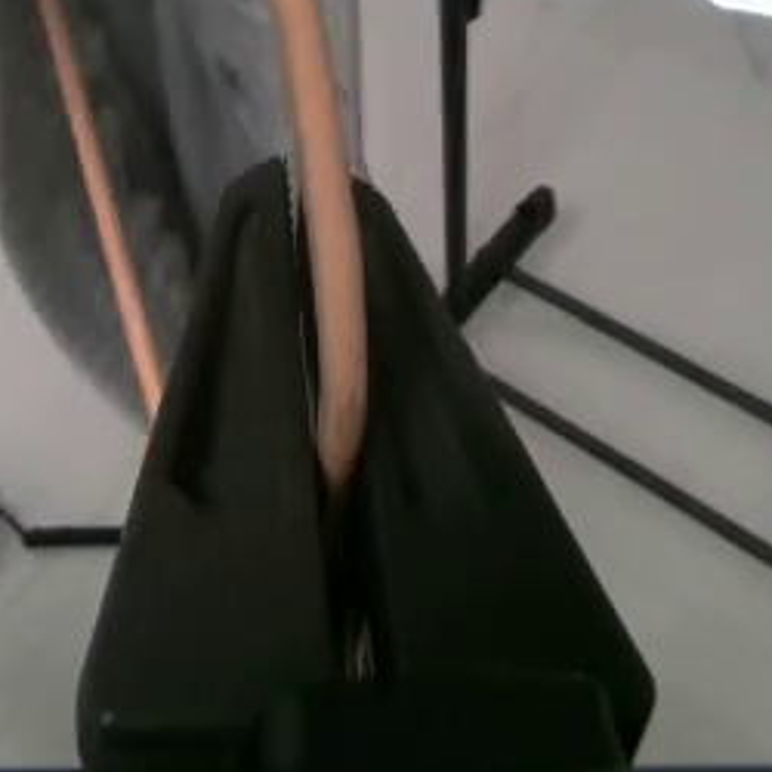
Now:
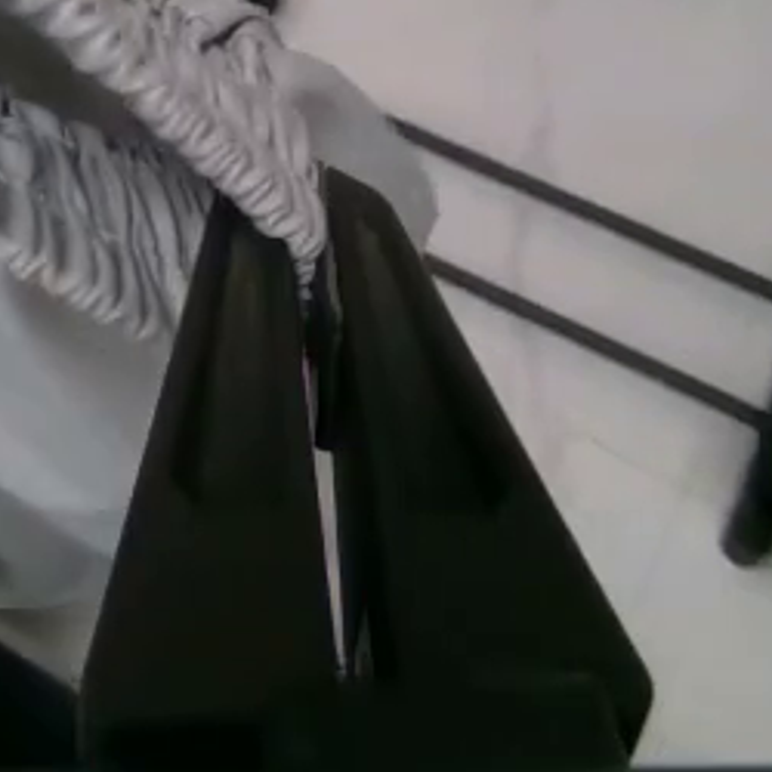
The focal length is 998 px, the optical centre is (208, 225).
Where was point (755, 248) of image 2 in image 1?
out of view
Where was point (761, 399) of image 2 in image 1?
out of view
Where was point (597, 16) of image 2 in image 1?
out of view
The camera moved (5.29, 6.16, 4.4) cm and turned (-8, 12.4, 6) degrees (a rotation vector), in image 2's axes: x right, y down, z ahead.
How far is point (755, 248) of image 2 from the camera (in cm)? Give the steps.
Match in image 1: out of view, so can't triangulate
Depth ≈ 105.7 cm
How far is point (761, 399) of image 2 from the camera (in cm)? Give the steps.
Match in image 1: out of view, so can't triangulate
Depth ≈ 97.3 cm
